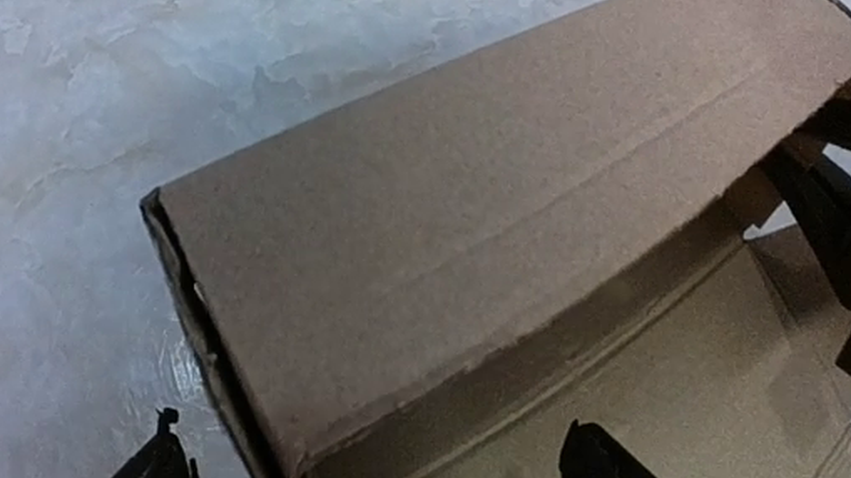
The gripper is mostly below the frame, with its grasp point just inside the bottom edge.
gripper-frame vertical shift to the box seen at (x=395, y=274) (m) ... 0.04 up
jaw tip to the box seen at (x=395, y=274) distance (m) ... 0.04
